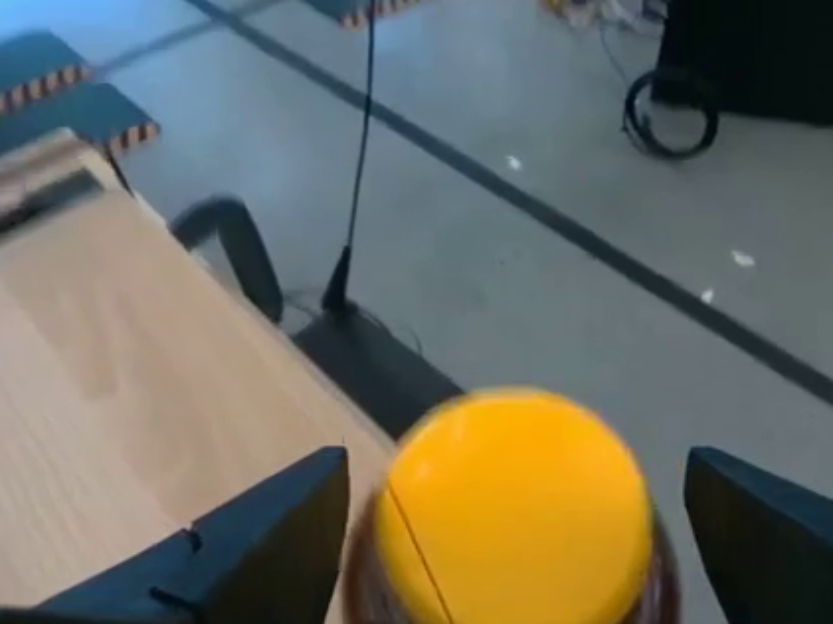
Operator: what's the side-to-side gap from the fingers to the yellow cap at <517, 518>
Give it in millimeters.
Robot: left by 3 mm
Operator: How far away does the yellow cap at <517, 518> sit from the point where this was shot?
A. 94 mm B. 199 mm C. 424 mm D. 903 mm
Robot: A. 94 mm
